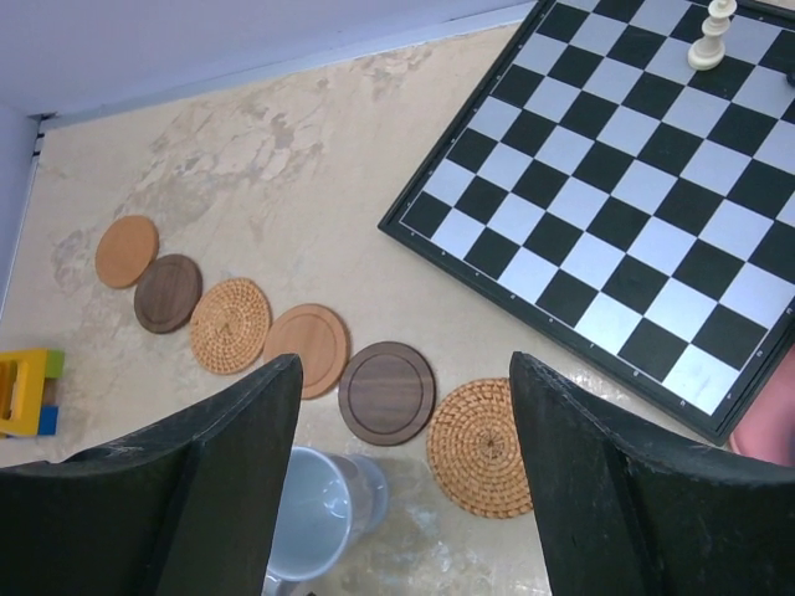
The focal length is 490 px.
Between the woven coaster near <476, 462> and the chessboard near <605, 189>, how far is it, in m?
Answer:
Roughly 0.24 m
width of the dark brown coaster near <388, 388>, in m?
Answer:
Roughly 0.09 m
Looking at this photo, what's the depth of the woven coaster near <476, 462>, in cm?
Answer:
Roughly 39 cm
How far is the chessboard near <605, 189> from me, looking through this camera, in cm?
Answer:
Roughly 39 cm
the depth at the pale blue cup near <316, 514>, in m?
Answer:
Roughly 0.39 m
